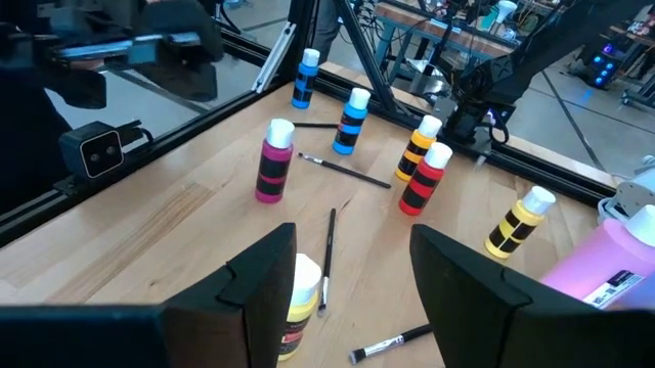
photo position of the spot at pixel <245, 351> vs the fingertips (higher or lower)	lower
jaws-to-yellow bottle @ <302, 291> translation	2.6 cm left; 8.6 cm down; 7.9 cm forward
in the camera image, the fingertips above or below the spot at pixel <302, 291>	above
